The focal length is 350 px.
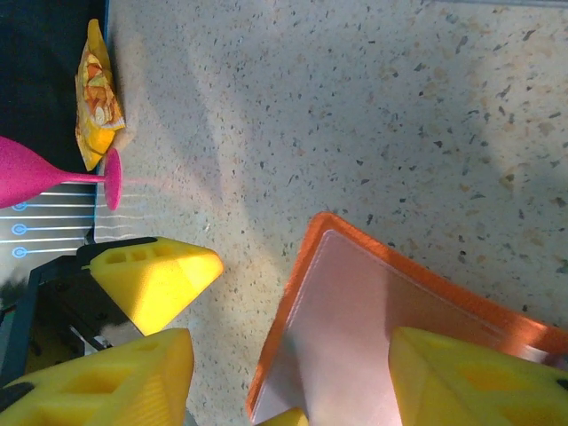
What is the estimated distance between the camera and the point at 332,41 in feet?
0.47

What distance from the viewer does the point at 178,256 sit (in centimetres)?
17.9

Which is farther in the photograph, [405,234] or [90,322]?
[90,322]

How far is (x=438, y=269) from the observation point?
0.357 ft

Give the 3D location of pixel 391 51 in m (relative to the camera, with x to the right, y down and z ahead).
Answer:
(0.037, -0.058, 0.121)

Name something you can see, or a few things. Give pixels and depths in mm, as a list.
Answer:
- holder (355, 311): 115 mm

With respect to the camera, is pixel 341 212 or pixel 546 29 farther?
pixel 341 212

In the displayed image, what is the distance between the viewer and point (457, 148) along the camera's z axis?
0.341 ft

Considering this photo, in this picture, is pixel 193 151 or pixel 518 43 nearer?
pixel 518 43

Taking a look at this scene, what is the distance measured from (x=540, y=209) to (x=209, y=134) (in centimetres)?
18.7

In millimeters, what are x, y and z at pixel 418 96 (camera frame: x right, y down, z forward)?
(44, -39, 113)

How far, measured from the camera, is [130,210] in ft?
1.20

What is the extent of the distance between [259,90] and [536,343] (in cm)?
15.7

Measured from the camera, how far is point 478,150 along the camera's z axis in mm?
99

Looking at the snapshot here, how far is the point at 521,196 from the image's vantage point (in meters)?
0.09

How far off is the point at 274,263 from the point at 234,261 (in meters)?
0.04

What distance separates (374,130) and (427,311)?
0.214ft

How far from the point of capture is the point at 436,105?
10.9cm
